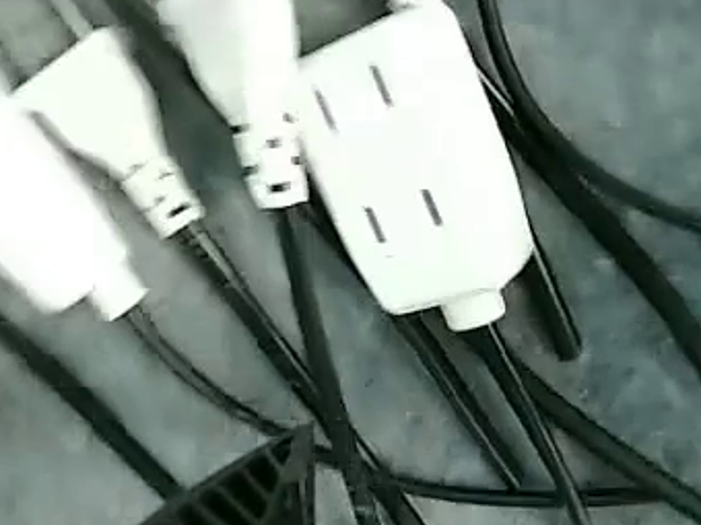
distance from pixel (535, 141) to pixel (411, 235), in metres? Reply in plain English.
The distance from pixel (535, 141) to pixel (411, 235) is 0.032 metres.

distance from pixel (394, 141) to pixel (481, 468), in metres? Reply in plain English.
The distance from pixel (394, 141) to pixel (481, 468) is 0.074 metres.

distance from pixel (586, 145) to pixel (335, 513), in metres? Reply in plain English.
The distance from pixel (586, 145) to pixel (335, 513) is 0.096 metres.

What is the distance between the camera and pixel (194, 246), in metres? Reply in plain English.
The picture puts pixel (194, 246) at a depth of 0.197 metres.

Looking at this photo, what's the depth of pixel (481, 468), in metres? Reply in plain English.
Measured from the camera, pixel (481, 468) is 0.199 metres away.

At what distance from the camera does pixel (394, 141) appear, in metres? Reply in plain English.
The depth at pixel (394, 141) is 0.174 metres.

